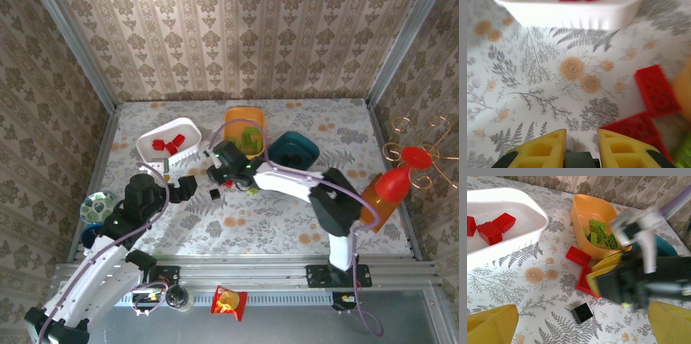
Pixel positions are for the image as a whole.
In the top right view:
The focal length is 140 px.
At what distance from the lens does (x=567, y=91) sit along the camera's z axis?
0.21 meters

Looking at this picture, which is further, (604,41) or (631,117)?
(604,41)

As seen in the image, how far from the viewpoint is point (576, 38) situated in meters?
0.24

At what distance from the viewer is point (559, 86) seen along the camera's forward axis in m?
0.21

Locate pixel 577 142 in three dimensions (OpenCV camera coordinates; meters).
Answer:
(-0.004, 0.080, 0.186)

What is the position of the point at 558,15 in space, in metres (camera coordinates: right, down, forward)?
(-0.033, -0.103, 0.205)

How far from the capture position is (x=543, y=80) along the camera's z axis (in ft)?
0.73

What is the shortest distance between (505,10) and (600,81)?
256mm

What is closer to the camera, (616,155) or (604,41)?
(616,155)

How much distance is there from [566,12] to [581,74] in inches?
3.63

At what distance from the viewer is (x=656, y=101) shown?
0.17 metres

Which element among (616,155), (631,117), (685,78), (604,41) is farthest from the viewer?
(604,41)

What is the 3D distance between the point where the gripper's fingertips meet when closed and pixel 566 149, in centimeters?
10.8

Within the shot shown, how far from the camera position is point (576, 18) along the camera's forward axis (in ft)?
0.68

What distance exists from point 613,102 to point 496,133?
18.2 centimetres

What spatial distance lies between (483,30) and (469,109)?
162 mm

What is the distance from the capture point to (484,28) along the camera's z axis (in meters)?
0.28

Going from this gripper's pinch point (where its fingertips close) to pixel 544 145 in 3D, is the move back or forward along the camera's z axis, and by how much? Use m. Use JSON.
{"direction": "back", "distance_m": 0.023}

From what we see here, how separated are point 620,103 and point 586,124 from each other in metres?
0.06

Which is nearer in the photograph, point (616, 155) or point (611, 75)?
point (616, 155)

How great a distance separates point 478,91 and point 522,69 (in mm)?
84

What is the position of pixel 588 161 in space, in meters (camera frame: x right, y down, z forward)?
(0.005, 0.046, 0.081)

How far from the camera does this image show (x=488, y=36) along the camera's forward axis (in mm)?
268

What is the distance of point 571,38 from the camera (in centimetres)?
24.1

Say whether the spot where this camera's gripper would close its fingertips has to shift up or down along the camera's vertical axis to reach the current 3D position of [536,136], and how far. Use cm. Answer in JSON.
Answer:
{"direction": "down", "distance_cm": 4.0}

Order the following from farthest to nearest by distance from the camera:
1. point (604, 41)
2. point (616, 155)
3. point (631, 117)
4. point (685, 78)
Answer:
point (604, 41) → point (631, 117) → point (685, 78) → point (616, 155)

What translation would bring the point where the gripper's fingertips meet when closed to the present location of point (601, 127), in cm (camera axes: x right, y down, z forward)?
(2.8, 2.4, 9.5)
